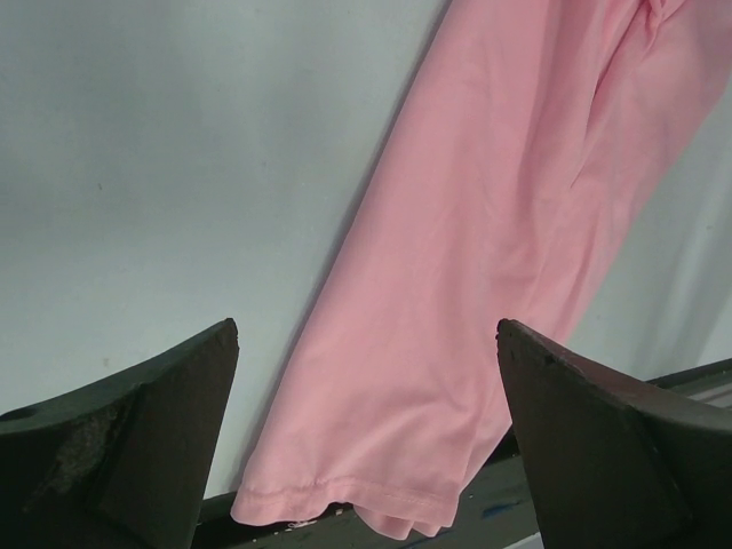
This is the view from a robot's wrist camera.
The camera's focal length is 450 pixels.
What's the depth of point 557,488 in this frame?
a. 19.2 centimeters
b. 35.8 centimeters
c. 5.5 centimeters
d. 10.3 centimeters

d.

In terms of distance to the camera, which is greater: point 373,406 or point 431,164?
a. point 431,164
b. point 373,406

b.

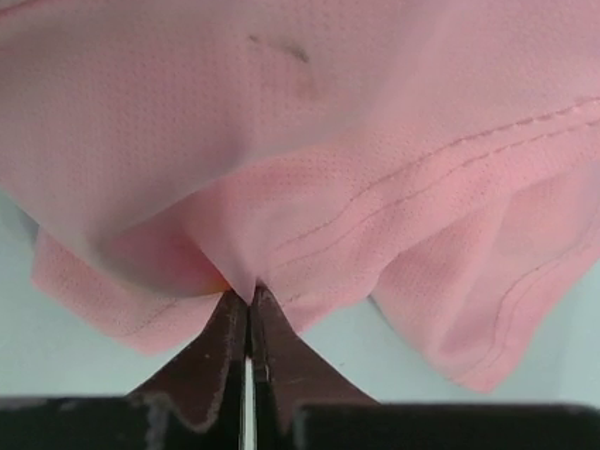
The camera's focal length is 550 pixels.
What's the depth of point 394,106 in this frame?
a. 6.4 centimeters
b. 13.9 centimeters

b.

